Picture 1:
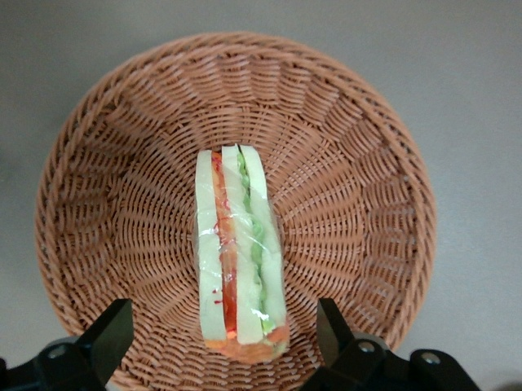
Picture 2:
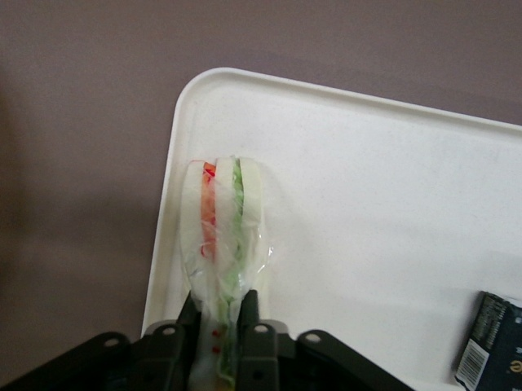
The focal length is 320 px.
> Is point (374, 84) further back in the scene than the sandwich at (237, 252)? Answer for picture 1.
yes
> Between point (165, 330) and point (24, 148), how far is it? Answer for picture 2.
about 19.4 centimetres
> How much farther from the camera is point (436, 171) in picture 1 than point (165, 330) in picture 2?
15.5 centimetres
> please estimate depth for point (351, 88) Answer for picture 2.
about 22.5 centimetres
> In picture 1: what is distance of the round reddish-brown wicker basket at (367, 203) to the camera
about 26.1 centimetres
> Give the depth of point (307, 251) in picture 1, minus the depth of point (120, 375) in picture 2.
16.9 centimetres
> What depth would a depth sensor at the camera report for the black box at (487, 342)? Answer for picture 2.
about 22.2 centimetres
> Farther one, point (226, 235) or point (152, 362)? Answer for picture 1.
point (152, 362)
